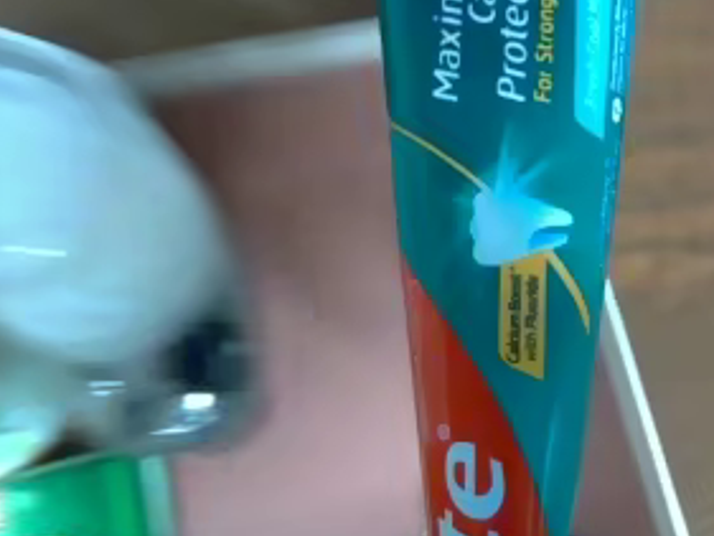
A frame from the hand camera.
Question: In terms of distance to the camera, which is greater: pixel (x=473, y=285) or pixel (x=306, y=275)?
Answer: pixel (x=306, y=275)

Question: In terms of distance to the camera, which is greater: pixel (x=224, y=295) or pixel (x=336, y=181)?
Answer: pixel (x=336, y=181)

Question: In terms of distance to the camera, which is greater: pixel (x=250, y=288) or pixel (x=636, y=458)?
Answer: pixel (x=250, y=288)

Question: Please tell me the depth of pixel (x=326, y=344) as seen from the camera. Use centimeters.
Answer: around 27.6 cm

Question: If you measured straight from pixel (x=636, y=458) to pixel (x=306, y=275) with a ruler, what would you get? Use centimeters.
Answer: around 12.2 cm

